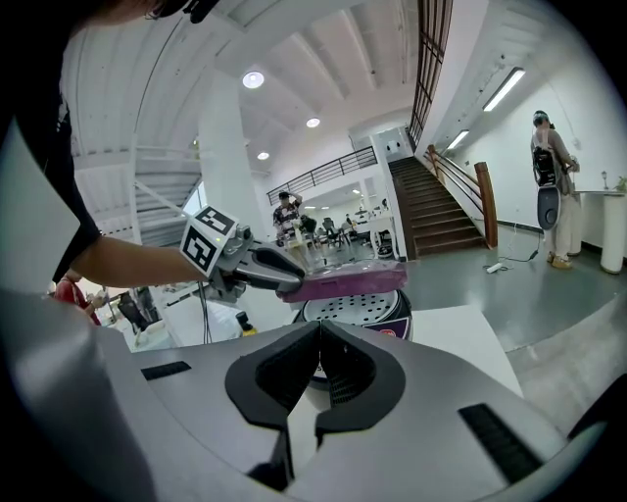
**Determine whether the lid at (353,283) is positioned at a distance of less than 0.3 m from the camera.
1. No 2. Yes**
2.

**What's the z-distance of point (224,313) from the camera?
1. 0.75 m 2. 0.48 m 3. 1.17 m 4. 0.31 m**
3.

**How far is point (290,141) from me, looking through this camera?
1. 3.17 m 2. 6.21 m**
2.

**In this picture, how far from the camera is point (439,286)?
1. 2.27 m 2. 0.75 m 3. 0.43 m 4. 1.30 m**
4.

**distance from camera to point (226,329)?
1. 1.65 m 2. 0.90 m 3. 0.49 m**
2.

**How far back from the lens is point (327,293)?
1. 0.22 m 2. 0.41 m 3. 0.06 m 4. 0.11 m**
1.

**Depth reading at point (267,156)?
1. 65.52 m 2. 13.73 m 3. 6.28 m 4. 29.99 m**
3.

